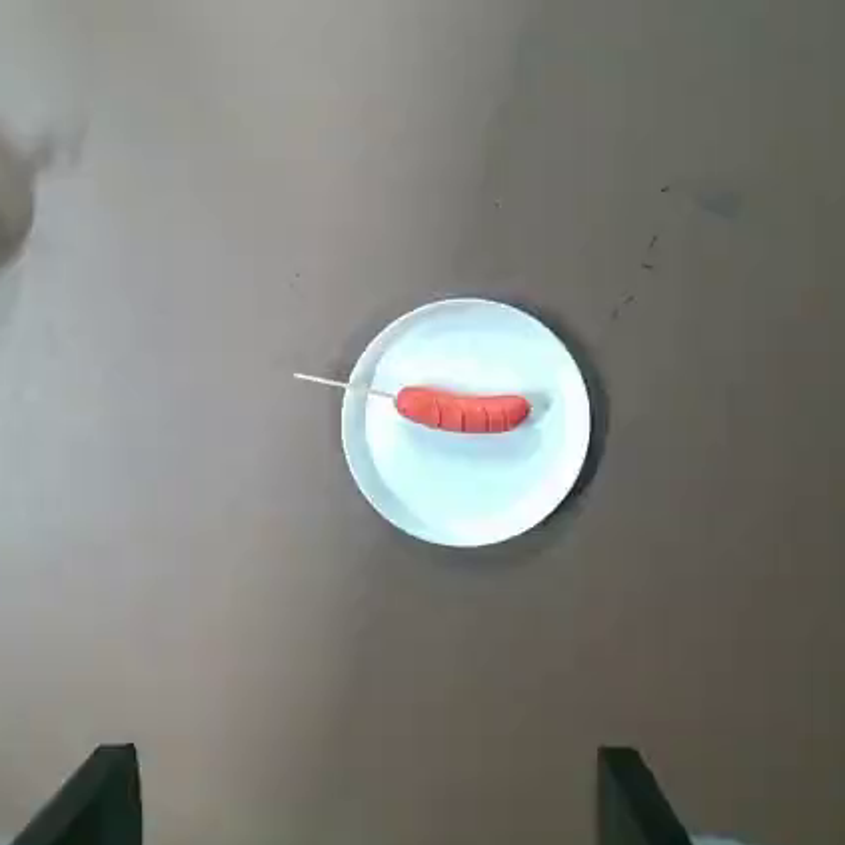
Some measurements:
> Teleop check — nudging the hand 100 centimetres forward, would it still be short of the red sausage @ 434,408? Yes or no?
no
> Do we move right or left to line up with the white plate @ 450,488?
right
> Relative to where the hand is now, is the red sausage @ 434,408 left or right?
right
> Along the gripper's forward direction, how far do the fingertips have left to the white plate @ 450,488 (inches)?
17.5 inches
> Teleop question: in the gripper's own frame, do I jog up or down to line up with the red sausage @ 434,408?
up
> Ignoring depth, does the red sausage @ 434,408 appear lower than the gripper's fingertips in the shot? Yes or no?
no
